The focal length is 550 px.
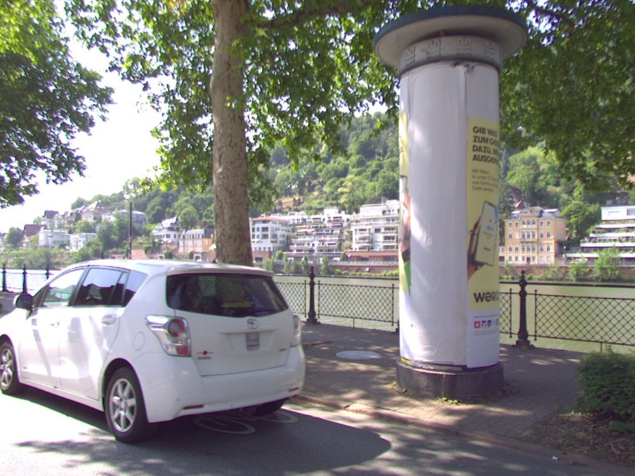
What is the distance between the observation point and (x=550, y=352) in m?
9.15

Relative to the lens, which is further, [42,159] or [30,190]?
[30,190]

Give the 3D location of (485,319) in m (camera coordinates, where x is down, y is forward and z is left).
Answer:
(0.89, 6.21, -1.90)

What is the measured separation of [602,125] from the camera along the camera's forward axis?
10.6m

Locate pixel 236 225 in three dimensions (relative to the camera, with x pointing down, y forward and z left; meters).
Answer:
(-0.21, 9.52, 1.39)

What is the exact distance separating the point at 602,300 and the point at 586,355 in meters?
0.92

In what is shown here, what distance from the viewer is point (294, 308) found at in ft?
14.5

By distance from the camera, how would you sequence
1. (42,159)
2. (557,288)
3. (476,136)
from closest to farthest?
(476,136), (557,288), (42,159)

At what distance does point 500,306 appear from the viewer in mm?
6426

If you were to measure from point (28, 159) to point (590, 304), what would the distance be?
106 feet

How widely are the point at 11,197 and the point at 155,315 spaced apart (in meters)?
40.0

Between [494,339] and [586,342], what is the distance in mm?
3440

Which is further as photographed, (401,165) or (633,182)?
(633,182)

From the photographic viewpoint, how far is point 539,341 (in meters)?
9.22

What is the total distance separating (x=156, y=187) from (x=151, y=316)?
1069 centimetres

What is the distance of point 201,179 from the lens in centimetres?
1378

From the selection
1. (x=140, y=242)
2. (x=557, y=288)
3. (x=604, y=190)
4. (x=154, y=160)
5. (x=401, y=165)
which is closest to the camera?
(x=140, y=242)

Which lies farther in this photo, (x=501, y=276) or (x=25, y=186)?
(x=25, y=186)

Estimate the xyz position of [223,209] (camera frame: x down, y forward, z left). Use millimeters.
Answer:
(-479, 9598, 1624)

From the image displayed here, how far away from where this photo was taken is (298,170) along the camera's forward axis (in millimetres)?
15577

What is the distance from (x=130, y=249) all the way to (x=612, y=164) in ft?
44.4

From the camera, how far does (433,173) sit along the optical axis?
6.36 meters

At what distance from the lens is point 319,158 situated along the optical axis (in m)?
14.8
